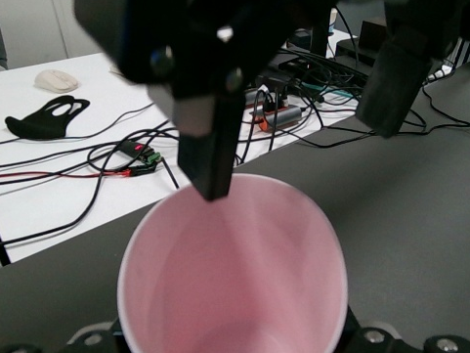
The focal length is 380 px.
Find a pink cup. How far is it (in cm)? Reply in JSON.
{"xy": [233, 284], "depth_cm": 15.7}
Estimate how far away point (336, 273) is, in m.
0.113
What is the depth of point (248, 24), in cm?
11.4
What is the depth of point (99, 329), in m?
0.120
